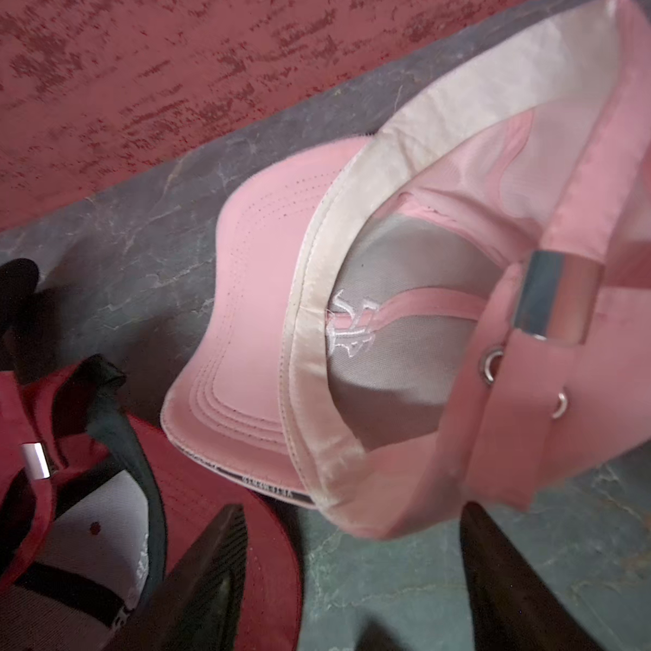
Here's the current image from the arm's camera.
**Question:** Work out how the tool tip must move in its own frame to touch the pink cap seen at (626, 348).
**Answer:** 6.9 centimeters to the right; 4.0 centimeters up; 1.8 centimeters forward

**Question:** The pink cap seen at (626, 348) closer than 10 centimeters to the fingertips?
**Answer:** yes

